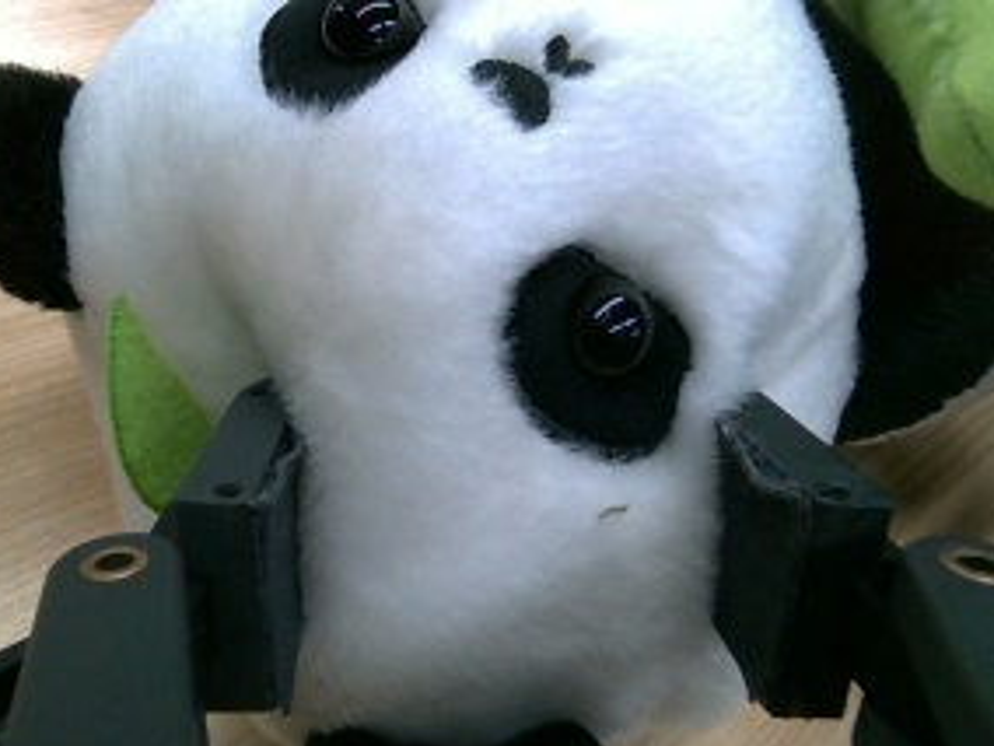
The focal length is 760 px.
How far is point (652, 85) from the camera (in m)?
0.086
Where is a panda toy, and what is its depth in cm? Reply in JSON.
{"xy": [537, 222], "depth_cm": 8.6}
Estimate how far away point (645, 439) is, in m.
0.083
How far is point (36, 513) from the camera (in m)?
0.143
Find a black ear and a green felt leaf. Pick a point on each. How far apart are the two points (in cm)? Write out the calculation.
Black ear: at (1, 131), depth ≈ 11.2 cm
Green felt leaf: at (162, 425), depth ≈ 11.2 cm
Offset in the image plane ≈ 5.0 cm
Depth offset = 11.2 - 11.2 = 0.0 cm
Total distance = √(offset in the image plane² + depth offset²) = √(5.0² + 0.0²) = 5.0 cm
